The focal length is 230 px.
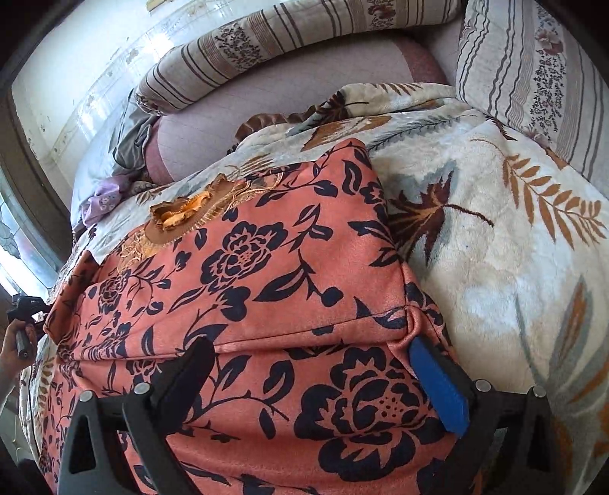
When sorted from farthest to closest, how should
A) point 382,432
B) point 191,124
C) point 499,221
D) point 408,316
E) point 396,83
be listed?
1. point 191,124
2. point 396,83
3. point 499,221
4. point 408,316
5. point 382,432

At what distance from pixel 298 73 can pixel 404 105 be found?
0.744 ft

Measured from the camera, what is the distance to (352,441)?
7.1cm

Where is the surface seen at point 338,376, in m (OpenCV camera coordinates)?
(0.014, 0.051, 0.102)

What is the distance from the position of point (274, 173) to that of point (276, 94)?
287mm

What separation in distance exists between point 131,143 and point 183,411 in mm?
726

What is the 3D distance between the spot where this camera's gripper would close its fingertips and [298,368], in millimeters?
24

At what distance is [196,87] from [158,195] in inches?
10.79

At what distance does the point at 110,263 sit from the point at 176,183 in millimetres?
258

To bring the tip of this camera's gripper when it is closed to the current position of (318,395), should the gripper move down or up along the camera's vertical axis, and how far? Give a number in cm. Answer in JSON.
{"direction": "down", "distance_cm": 2.3}

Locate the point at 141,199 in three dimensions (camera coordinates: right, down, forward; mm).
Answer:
(-439, -181, 480)

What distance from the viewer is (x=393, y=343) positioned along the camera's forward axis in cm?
10.2

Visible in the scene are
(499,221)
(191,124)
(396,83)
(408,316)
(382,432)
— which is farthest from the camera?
(191,124)

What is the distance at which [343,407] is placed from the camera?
0.091 metres

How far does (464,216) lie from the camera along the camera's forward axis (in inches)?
5.35

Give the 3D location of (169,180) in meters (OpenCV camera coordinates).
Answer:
(-0.367, -0.232, 0.507)

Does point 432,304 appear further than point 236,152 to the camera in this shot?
No

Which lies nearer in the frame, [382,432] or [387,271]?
[382,432]

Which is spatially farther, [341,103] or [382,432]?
[341,103]

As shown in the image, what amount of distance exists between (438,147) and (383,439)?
269 mm

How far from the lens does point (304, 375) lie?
0.351ft

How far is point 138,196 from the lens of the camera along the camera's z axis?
0.481m

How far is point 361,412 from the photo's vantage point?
0.087 meters

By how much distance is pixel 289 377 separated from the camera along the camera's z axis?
0.356 ft

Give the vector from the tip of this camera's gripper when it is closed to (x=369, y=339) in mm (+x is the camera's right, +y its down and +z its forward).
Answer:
(28, -3, -24)

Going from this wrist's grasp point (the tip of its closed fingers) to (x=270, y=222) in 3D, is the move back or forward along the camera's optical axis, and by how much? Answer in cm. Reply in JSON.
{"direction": "forward", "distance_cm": 5.5}

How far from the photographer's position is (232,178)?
0.327 metres
